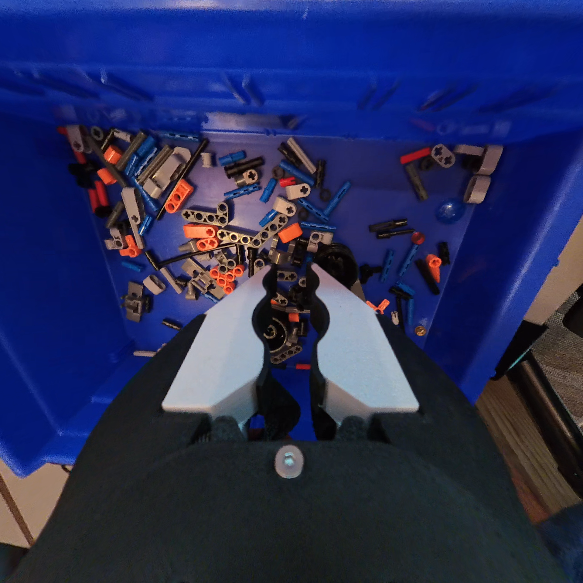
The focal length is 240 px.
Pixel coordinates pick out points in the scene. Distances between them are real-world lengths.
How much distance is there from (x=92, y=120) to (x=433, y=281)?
23.2 centimetres

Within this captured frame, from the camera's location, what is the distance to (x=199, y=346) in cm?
8.0

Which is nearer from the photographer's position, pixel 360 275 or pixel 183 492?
pixel 183 492

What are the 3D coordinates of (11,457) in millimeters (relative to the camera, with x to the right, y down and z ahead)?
(-163, 97, 143)

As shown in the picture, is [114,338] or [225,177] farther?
[114,338]

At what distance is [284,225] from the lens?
0.17 metres

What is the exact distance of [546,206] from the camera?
0.365ft

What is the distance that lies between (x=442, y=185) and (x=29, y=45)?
18.5cm

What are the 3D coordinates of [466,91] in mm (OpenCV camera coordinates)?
(56, -64, 79)

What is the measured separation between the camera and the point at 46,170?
0.15m

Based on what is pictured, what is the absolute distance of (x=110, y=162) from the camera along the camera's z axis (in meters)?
0.15

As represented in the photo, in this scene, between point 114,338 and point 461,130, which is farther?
point 114,338

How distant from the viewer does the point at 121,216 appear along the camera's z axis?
0.18 meters

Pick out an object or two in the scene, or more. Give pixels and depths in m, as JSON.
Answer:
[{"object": "deep blue plastic bin", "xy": [284, 79], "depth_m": 0.078}]

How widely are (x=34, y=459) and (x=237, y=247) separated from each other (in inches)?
7.26

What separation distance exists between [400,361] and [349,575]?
0.05 metres

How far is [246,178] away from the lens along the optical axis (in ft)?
0.49

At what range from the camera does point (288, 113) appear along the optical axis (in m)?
0.11
